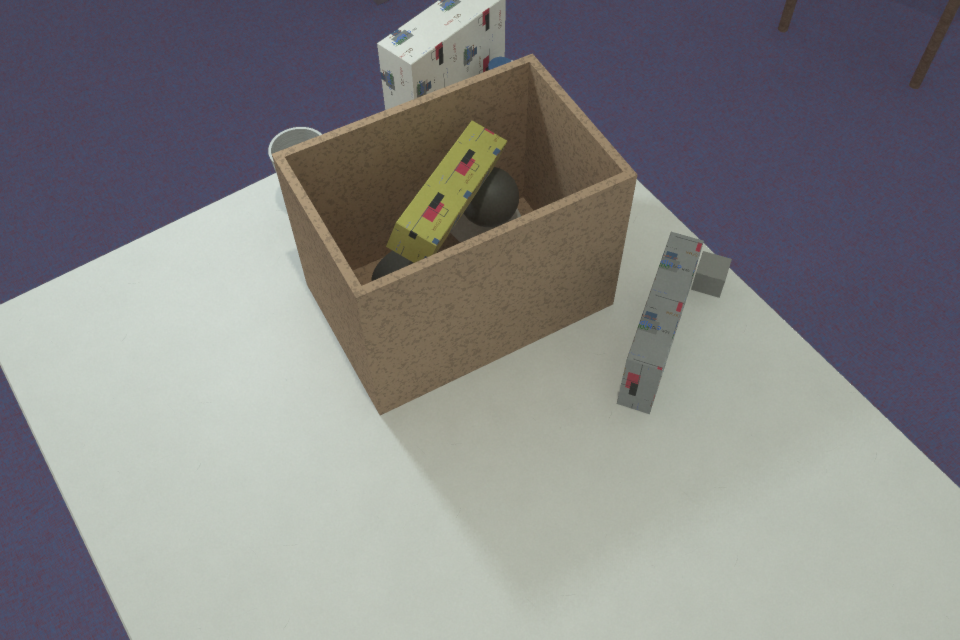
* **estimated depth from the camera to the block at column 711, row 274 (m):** 1.09
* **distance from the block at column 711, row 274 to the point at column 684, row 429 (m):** 0.19
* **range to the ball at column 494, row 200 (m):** 1.02
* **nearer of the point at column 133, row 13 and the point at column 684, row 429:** point at column 684, row 429
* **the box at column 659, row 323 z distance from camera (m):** 0.98
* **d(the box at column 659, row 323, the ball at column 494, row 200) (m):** 0.22
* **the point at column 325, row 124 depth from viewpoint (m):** 2.45
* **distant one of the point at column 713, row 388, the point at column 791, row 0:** point at column 791, row 0
